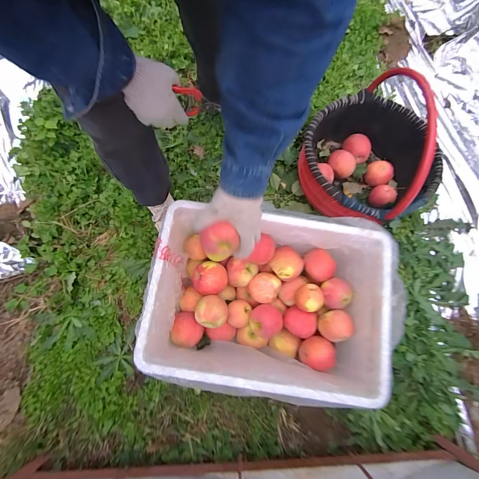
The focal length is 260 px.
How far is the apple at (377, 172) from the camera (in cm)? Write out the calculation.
Edges: (364, 174), (394, 174)
Real size ≈ 9.6 cm
Size in the image = 394 - 364 = 30 px
Distance from the camera = focal length · real size / size in the image = 260 · 9.6 / 30 = 83.2 cm
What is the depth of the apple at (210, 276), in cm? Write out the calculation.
Edges: (192, 278), (227, 278)
Real size ≈ 9.3 cm
Size in the image = 227 - 192 = 35 px
Distance from the camera = focal length · real size / size in the image = 260 · 9.3 / 35 = 69.1 cm
